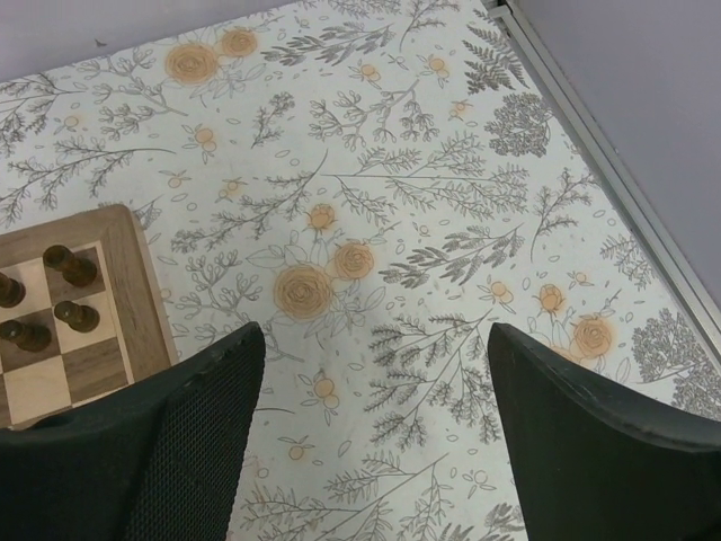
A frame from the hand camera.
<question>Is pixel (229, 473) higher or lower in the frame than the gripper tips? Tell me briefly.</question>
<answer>Pixel (229, 473) is lower in the frame.</answer>
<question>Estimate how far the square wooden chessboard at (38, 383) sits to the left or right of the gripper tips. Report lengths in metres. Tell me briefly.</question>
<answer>About 0.190m to the left.</answer>
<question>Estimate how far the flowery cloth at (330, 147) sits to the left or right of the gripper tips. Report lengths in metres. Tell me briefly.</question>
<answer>About 0.037m to the left.</answer>
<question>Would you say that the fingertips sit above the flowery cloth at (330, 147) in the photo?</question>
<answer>No.</answer>
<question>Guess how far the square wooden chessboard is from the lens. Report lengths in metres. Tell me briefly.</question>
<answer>0.270m or so.</answer>
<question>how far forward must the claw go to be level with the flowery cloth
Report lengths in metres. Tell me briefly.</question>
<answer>Still 0.227m.</answer>
